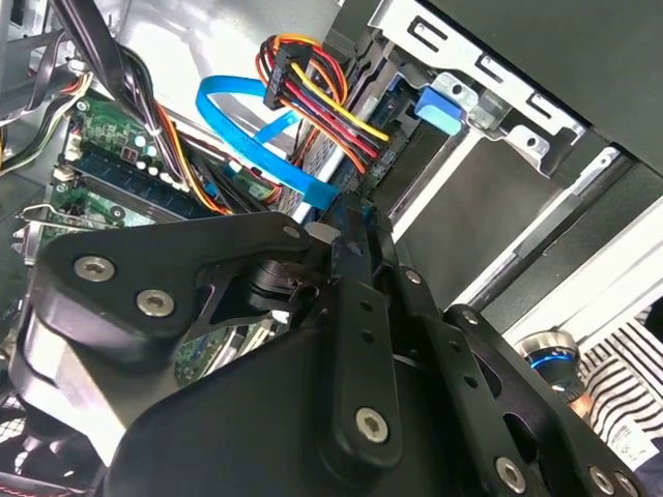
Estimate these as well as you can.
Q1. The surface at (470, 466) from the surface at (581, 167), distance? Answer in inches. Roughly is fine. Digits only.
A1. 5

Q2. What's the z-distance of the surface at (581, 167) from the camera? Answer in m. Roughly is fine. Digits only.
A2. 0.14

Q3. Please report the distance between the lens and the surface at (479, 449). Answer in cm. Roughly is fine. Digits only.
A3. 7

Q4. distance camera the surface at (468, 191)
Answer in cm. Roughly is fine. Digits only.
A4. 25

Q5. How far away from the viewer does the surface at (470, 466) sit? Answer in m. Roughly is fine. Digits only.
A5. 0.07

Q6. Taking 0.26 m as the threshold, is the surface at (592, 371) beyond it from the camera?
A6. yes

